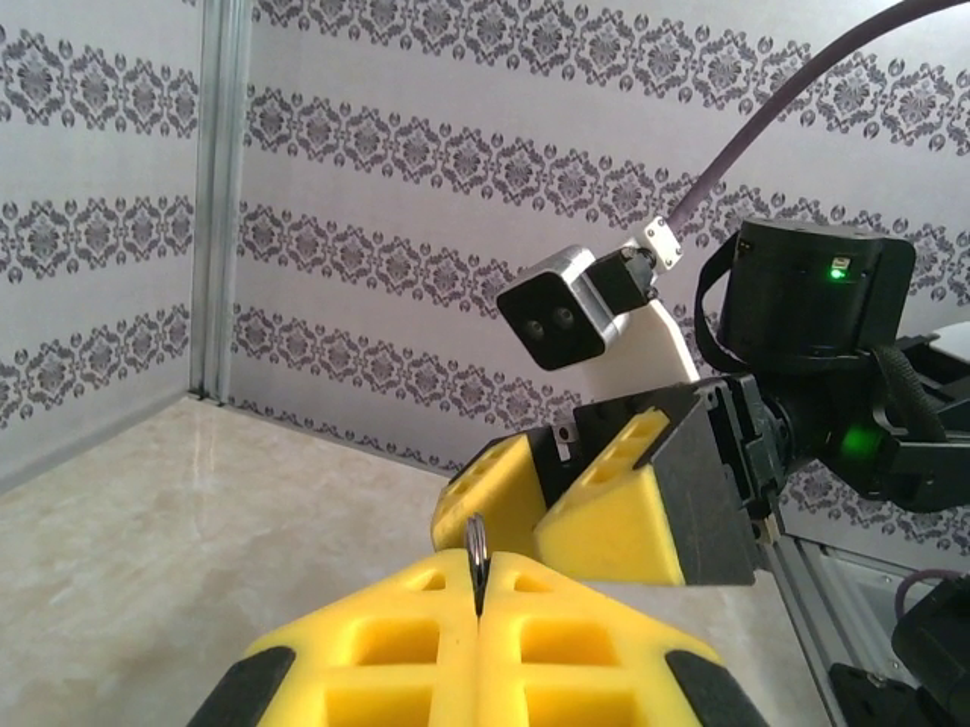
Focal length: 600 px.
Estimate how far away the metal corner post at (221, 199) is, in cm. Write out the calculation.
True span ≈ 4.6 cm
Opposite edges: (198, 199), (238, 200)
Span in the image = √((238 - 198)² + (200 - 199)²) = 40 px
Depth = focal length × true span / span in the image = 600 × 4.6 / 40 = 69.0 cm
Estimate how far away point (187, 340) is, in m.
0.77
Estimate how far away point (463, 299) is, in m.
0.71
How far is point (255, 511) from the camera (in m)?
0.56
